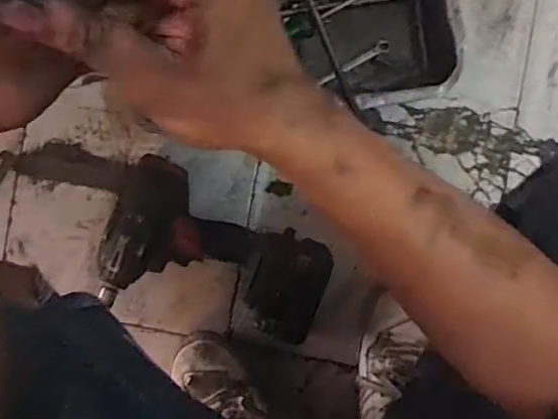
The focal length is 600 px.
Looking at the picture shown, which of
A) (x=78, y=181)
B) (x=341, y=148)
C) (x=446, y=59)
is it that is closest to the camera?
(x=341, y=148)

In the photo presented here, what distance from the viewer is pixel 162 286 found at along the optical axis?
720 mm

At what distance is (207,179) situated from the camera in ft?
2.44

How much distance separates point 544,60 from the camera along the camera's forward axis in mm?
728

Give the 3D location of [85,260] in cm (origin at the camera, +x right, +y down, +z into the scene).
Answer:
(-24.1, 6.3, 74.0)

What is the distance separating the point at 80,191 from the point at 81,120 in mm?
90

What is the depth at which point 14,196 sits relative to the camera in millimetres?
752

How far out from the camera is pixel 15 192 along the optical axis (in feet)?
2.47

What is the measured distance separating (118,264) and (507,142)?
1.594 ft

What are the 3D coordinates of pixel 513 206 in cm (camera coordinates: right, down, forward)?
(16.0, -0.2, 41.3)

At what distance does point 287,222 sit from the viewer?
0.73m

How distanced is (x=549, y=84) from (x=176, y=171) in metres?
0.46

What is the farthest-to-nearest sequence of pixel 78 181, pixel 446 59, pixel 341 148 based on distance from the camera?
pixel 78 181, pixel 446 59, pixel 341 148

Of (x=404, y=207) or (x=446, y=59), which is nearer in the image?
(x=404, y=207)

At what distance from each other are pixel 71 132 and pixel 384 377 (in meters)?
0.48

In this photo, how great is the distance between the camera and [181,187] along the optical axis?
681 mm

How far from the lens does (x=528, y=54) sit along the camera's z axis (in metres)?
0.73

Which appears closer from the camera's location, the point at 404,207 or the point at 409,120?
the point at 404,207

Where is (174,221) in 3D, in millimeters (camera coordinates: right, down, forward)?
(-120, 13, 684)

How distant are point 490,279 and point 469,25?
510mm

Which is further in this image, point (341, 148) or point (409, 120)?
point (409, 120)

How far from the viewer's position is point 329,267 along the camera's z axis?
683mm

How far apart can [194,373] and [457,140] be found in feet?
1.37
